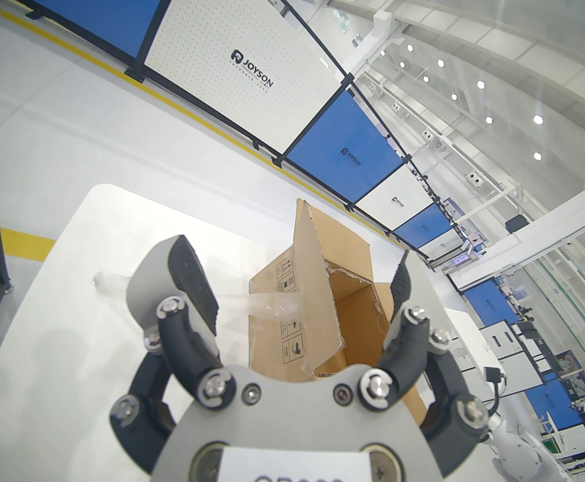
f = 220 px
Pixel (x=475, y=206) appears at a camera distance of 5.46 m.
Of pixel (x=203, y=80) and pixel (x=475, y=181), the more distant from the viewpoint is pixel (x=475, y=181).
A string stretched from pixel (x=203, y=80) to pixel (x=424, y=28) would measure 5.76 m.
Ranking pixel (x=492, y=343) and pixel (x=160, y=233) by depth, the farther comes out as pixel (x=492, y=343).
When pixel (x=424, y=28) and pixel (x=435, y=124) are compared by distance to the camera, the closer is pixel (x=424, y=28).
